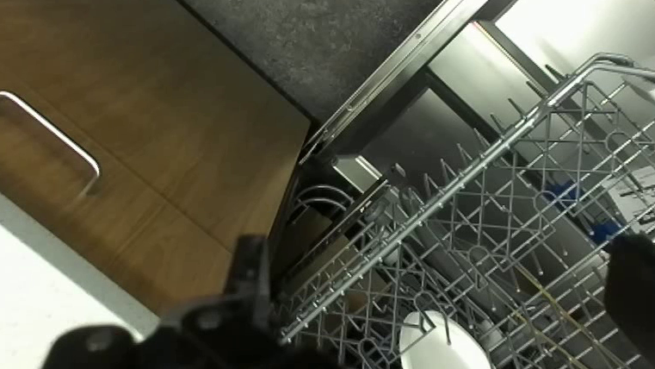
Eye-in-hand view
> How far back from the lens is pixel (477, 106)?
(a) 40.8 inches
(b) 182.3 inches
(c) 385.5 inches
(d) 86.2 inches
a
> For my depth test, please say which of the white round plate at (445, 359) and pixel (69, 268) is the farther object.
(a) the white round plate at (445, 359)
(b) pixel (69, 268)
a
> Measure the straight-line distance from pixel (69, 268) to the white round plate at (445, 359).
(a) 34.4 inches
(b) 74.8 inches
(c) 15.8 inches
c
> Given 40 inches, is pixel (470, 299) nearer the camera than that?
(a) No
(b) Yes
b
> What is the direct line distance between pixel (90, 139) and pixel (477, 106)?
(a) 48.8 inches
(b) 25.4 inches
b
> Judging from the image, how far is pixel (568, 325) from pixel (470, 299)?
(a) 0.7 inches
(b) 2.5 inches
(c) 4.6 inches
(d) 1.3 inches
c
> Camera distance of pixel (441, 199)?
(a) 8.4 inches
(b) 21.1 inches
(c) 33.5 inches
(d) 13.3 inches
b
